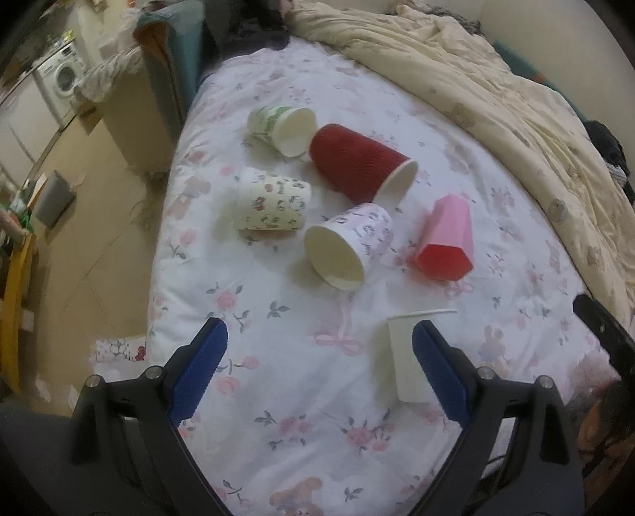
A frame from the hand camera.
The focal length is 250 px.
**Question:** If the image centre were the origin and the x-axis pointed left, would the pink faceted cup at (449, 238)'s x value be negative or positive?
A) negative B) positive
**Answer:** A)

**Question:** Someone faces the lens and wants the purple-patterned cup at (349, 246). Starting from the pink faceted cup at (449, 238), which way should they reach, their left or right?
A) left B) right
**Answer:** B)

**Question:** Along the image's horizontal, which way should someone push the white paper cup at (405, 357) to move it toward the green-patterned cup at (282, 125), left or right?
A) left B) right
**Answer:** A)

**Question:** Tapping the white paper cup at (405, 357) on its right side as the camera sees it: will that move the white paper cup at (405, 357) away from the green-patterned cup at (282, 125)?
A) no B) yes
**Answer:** A)

